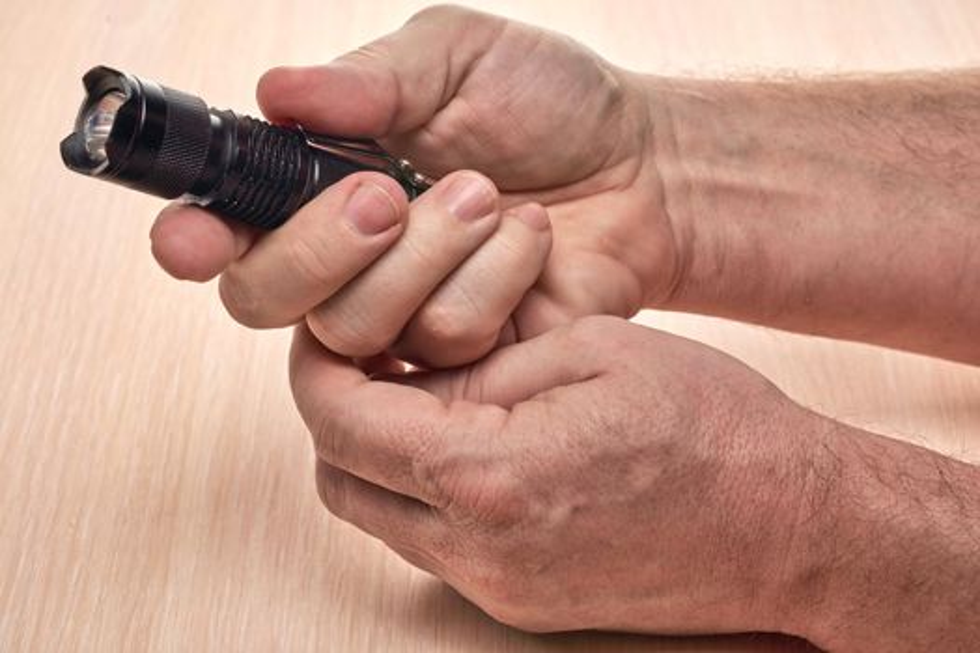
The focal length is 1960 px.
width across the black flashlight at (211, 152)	2.1 cm
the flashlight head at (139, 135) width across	2.9 cm
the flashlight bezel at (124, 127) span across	2.2 cm
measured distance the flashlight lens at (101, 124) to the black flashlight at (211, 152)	2.5 cm
